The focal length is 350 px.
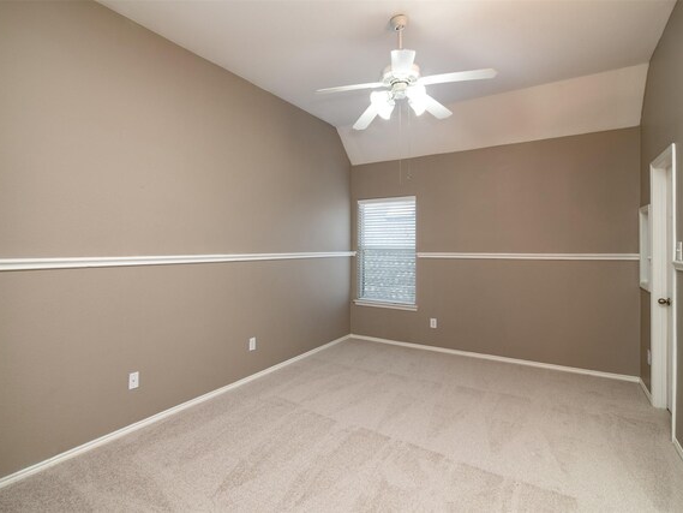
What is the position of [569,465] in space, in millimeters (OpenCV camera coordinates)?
(1365, 1253, 2139)

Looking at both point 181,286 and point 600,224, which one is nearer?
point 181,286

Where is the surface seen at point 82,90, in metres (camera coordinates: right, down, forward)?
(-1.65, -1.05, 2.15)

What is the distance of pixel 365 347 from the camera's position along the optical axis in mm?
4503

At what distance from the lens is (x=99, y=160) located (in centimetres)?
223

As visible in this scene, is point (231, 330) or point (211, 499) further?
point (231, 330)

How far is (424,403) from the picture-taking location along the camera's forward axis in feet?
9.66

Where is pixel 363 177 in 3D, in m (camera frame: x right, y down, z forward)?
(0.30, -1.12, 4.94)

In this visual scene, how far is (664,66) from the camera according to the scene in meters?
2.62

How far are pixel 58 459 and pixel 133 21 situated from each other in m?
2.93

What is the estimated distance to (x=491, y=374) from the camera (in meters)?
3.64

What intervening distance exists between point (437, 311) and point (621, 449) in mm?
2279

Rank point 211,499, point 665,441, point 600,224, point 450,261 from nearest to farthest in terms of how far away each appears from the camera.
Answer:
point 211,499, point 665,441, point 600,224, point 450,261

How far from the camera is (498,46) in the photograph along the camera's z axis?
276cm

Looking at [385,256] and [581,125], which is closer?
[581,125]

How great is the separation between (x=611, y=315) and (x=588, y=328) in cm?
24

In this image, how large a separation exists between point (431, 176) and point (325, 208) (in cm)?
140

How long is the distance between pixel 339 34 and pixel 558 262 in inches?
124

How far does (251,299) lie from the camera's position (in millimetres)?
3395

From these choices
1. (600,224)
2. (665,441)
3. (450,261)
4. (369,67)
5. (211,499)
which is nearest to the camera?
(211,499)

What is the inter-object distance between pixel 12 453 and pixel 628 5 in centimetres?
458

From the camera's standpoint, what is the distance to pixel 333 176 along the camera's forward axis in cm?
462

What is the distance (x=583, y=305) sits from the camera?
370 centimetres
